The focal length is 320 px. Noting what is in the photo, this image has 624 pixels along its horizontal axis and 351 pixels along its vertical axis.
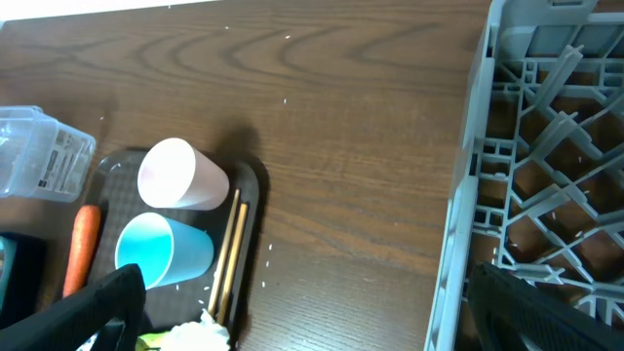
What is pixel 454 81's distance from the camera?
345 mm

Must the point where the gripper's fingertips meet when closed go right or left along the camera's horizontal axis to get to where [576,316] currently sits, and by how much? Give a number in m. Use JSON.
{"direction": "right", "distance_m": 0.054}

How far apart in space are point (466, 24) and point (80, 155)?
0.577 meters

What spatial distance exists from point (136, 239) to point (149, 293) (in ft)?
0.337

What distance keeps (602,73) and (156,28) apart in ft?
2.037

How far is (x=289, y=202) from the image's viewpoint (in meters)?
0.375

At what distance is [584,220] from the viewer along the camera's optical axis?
10.43 inches

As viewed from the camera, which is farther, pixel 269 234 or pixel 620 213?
pixel 269 234

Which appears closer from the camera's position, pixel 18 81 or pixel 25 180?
pixel 25 180

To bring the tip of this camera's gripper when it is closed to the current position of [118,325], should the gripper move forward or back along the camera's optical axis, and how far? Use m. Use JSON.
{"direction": "back", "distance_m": 0.017}

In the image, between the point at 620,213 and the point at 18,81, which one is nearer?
the point at 620,213

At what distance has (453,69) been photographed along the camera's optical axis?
1.145ft

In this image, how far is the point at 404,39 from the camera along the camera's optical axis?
38.0cm

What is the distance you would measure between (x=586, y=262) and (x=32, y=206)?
0.758m

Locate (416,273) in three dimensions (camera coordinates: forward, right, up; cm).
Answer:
(30.7, 10.5, -9.7)

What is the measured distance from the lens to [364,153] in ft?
1.179

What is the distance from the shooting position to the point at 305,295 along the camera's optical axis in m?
0.339

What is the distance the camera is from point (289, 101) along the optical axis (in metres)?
0.414

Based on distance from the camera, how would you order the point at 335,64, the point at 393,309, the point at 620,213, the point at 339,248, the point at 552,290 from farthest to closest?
the point at 335,64, the point at 339,248, the point at 393,309, the point at 552,290, the point at 620,213

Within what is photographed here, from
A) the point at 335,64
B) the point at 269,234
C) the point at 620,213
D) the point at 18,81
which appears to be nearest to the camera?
the point at 620,213

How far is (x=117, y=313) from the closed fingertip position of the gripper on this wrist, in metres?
0.050

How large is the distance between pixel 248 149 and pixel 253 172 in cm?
4.0

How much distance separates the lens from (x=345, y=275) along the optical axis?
0.330 m

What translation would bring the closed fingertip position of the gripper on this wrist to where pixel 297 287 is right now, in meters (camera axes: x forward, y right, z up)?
(0.249, -0.012, -0.088)

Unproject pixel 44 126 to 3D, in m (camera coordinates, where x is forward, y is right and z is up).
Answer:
(0.447, -0.377, 0.068)

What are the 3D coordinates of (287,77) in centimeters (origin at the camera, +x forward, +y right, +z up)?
(42.6, -2.9, 13.0)

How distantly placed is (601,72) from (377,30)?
0.228 metres
